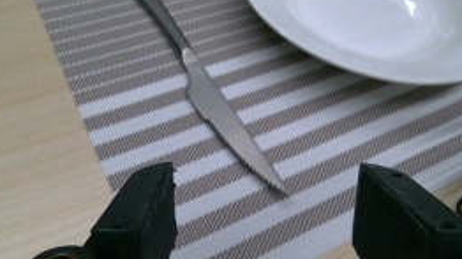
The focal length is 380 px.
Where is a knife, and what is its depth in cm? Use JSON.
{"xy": [208, 96], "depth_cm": 25.1}
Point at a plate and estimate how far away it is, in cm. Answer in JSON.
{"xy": [380, 16], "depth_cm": 30.8}
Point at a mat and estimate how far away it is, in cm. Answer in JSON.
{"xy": [152, 76], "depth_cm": 25.7}
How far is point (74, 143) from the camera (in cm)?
22.3
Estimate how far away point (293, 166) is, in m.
0.23
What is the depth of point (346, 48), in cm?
28.2
